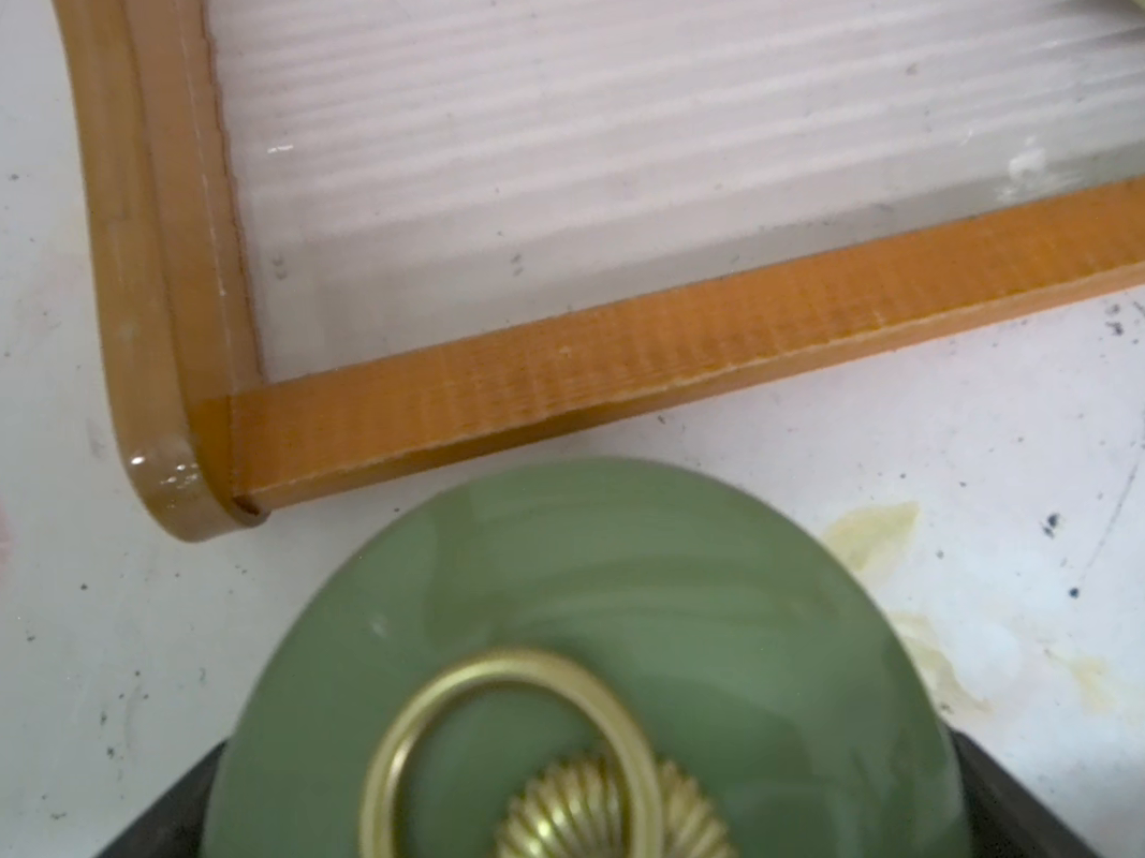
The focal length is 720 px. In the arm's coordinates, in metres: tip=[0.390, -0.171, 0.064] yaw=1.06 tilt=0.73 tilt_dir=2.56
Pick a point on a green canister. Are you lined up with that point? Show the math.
Green canister: pixel (582, 691)
Where the gripper would land if it went straight down: (592, 778)
Gap right in the image ≈ -0.004 m
Gap up in the image ≈ 0.016 m
Image right, in the arm's axes = (cos(yaw), sin(yaw)) = (cos(1.06), sin(1.06)) = (0.489, 0.872)
Image up, in the arm's axes = (-sin(yaw), cos(yaw)) = (-0.872, 0.489)
Move = gap right · image right + gap up · image up = -0.004 · (0.489, 0.872) + 0.016 · (-0.872, 0.489) = (-0.016, 0.004) m
Goal = tip + move = (0.390, -0.171) + (-0.016, 0.004) = (0.374, -0.167) m
Distance to move = √((-0.016)² + 0.004²) = 0.016 m
Lined up (within 0.02 m)? 0.016 < 0.02, so yes
